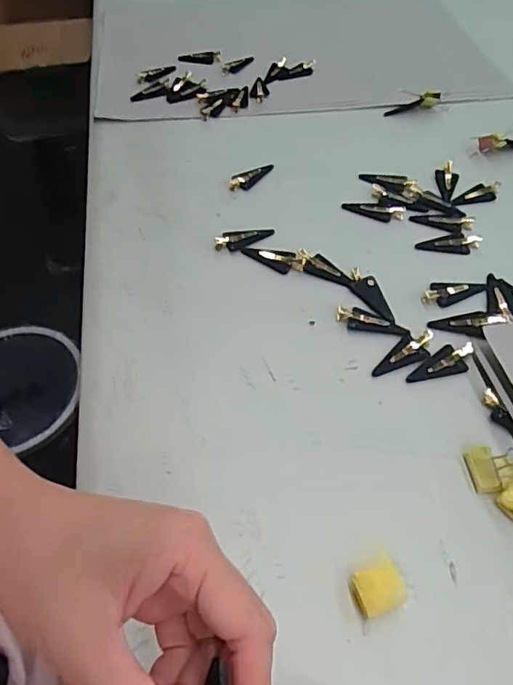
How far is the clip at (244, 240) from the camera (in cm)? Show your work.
Opposite edges: (214, 240), (273, 234)
Real size: about 5.7 cm
Apparent size = sqrt((273 - 214)^2 + (240 - 234)^2) = 59 px
Focal length: about 530 px
Depth = focal length * real size / apparent size = 530 * 5.7 / 59 = 51.2 cm
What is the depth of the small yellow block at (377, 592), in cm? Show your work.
Opposite edges: (366, 563), (388, 613)
Real size: about 3.2 cm
Apparent size = sqrt((388 - 366)^2 + (613 - 563)^2) = 55 px
Depth = focal length * real size / apparent size = 530 * 3.2 / 55 = 30.8 cm
